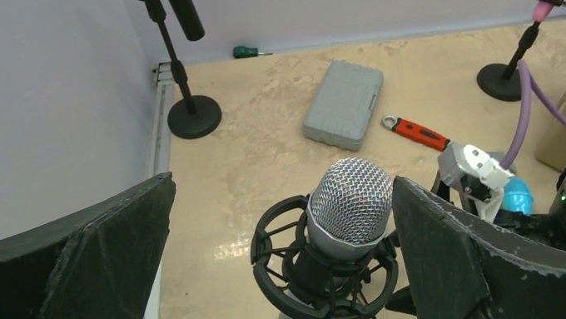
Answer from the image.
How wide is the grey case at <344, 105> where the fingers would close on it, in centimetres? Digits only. 11.6
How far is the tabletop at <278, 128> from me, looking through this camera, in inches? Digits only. 28.5
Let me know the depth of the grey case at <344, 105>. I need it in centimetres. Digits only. 69.6
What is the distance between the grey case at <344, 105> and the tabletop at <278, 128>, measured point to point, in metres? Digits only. 0.140
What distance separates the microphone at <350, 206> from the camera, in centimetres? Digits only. 19.1
